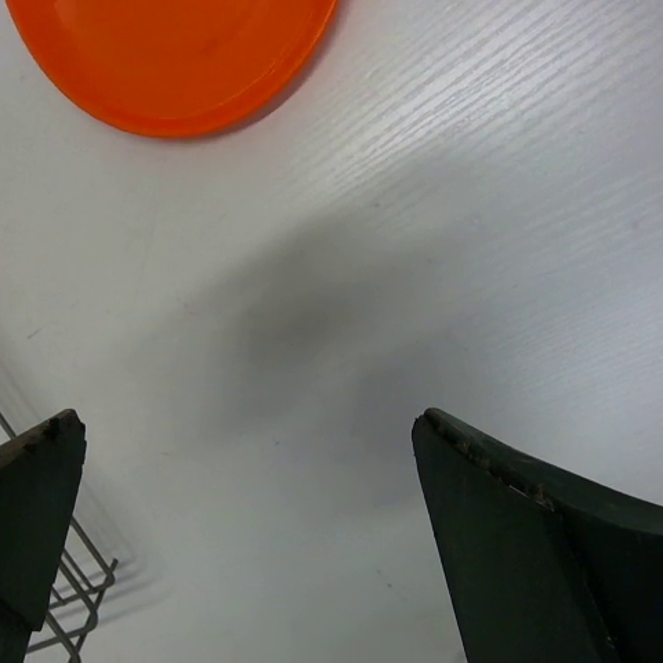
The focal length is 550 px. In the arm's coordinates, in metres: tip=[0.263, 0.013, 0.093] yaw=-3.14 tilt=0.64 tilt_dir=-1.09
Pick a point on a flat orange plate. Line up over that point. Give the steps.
Flat orange plate: at (171, 57)
Going straight down, the gripper lands at: (323, 326)
Error right in the image ~ -0.063 m
Error up in the image ~ 0.111 m
Image right, in the arm's axes = (cos(yaw), sin(yaw)) = (cos(-3.14), sin(-3.14)) = (-1.000, -0.002)
Image up, in the arm's axes = (-sin(yaw), cos(yaw)) = (0.002, -1.000)
Move = error right * image right + error up * image up = -0.063 * (-1.000, -0.002) + 0.111 * (0.002, -1.000) = (0.063, -0.111) m
New position = tip + move = (0.263, 0.013) + (0.063, -0.111) = (0.326, -0.098) m
Length of the move = sqrt(0.063**2 + (-0.111)**2) = 0.128 m
Lined up before moving (within 0.02 m)? 0.128 >= 0.02, so no
